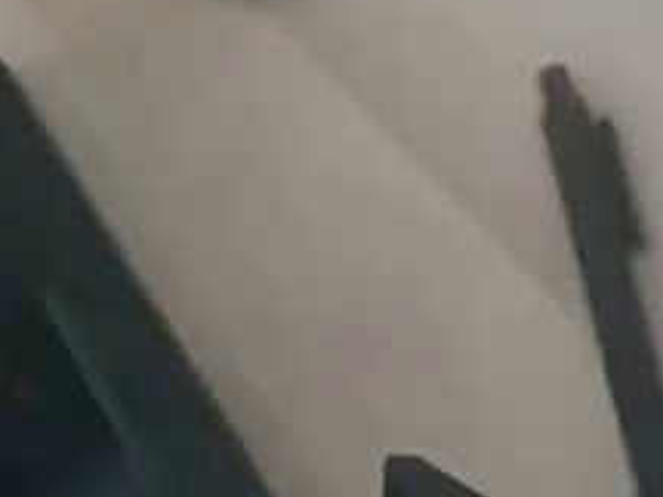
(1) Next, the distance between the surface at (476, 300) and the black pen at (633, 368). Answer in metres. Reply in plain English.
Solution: 0.04 metres or so.
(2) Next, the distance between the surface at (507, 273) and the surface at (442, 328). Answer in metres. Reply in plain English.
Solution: 0.02 metres or so.
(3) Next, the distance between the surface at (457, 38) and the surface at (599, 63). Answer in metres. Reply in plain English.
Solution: 0.03 metres or so.
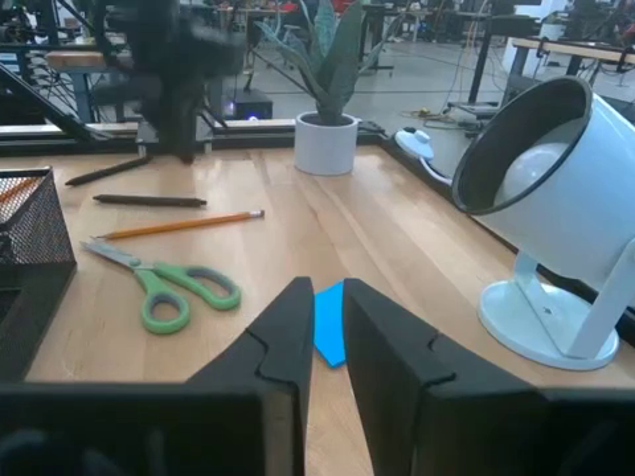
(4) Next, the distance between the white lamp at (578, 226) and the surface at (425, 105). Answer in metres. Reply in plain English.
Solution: 3.67 metres or so.
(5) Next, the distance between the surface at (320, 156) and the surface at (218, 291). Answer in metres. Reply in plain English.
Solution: 0.32 metres or so.
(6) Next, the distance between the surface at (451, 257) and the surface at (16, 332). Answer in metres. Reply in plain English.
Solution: 0.40 metres or so.
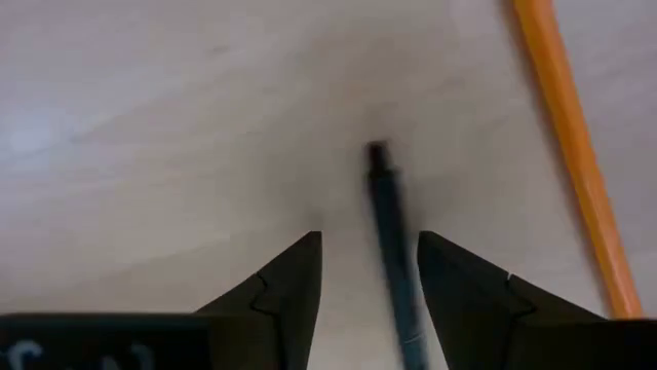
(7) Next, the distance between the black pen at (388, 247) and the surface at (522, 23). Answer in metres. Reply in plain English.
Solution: 0.07 metres or so.
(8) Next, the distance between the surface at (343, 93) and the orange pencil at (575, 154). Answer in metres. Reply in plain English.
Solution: 0.07 metres or so.
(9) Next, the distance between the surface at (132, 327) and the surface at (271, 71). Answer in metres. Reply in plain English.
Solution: 0.08 metres or so.
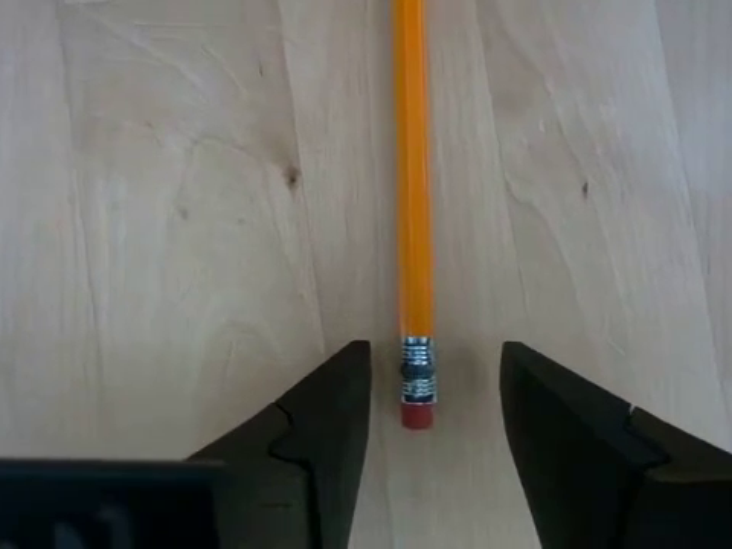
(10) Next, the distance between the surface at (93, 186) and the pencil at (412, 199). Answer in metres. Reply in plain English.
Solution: 0.07 metres or so.
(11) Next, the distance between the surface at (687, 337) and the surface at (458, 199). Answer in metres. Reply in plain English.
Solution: 0.07 metres or so.
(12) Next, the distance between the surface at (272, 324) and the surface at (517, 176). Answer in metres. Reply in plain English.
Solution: 0.07 metres or so.
